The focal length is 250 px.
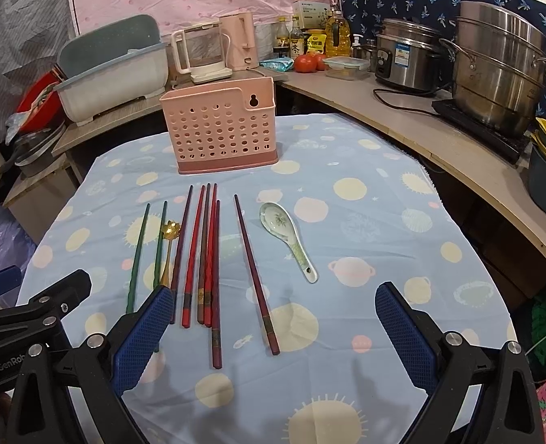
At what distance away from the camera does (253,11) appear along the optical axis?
85.0cm

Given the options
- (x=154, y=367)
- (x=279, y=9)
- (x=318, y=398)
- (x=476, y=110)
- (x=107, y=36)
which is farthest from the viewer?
(x=279, y=9)

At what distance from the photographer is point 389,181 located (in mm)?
385

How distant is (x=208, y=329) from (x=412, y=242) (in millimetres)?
265

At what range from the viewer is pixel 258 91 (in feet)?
1.308

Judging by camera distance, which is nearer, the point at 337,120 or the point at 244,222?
the point at 244,222

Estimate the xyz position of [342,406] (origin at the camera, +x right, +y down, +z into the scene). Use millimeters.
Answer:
(59, 158, 166)

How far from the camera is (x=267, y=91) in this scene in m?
0.400

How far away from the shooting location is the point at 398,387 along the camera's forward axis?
16.9 centimetres

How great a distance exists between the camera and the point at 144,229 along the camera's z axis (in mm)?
335

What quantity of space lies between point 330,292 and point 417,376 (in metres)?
0.189

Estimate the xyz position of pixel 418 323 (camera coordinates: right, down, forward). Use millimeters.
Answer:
(52, 37, 75)

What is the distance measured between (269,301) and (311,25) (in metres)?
1.327

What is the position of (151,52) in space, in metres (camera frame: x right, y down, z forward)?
(-0.380, -0.524, 0.579)

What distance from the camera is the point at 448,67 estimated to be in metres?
0.658

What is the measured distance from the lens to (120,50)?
0.662m

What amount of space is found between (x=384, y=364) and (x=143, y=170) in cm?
51.8

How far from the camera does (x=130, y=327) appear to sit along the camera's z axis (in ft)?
0.246

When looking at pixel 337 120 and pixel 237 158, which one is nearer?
pixel 237 158

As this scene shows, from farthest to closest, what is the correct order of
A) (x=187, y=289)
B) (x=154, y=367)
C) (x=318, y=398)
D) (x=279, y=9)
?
(x=279, y=9)
(x=187, y=289)
(x=154, y=367)
(x=318, y=398)

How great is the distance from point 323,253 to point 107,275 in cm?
28.3

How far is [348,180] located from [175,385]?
369mm
